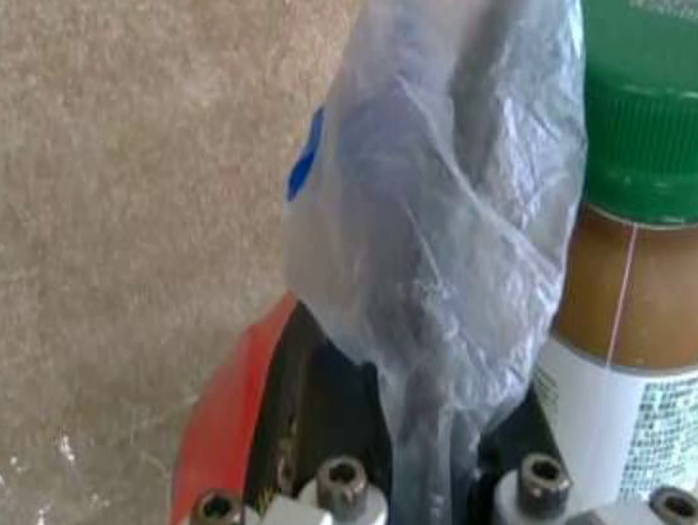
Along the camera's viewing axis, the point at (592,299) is 15.2 cm out.
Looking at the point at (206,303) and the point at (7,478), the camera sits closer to the point at (7,478).
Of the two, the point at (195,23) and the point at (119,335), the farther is the point at (195,23).
